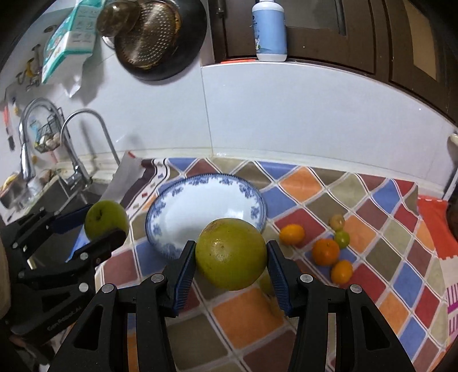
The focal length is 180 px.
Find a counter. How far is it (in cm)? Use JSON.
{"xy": [315, 183], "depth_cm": 33.4}
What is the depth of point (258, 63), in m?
0.246
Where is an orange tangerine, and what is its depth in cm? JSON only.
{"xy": [325, 252], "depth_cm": 20.8}
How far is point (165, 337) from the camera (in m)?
0.043
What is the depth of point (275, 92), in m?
0.276
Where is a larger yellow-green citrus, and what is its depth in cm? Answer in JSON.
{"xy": [231, 253], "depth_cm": 9.3}
